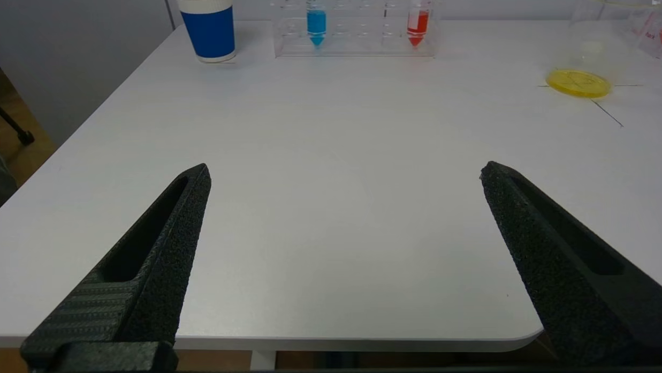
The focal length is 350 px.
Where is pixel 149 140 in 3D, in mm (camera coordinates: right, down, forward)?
(-195, -50, 363)

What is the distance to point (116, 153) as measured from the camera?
13.67 inches

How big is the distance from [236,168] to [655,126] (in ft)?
1.487

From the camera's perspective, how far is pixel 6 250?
259 millimetres

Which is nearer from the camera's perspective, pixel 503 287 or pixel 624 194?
pixel 503 287

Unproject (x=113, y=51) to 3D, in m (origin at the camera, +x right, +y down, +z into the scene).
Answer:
(-0.472, -0.293, 0.728)

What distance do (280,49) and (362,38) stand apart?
127 mm

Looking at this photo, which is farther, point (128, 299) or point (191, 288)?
point (191, 288)

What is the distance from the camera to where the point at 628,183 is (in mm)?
315

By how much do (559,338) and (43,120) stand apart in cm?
115.2

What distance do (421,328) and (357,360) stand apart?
46mm

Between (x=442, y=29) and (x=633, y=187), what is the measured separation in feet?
1.387

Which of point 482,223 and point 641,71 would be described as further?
point 641,71

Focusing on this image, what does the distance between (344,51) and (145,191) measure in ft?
1.194

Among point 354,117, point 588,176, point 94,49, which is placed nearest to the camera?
point 588,176

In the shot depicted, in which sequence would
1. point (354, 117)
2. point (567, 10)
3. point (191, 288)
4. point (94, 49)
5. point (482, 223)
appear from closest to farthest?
point (191, 288) → point (482, 223) → point (354, 117) → point (567, 10) → point (94, 49)

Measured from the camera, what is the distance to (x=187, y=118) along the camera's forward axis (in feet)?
1.299

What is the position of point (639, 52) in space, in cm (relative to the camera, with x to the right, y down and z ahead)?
(47.5, -20.6, 53.7)

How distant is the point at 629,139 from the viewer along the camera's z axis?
14.42 inches

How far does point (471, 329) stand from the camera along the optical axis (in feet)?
0.709

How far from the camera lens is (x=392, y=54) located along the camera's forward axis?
0.530 metres

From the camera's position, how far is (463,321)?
0.725 feet

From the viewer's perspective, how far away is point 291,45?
540mm
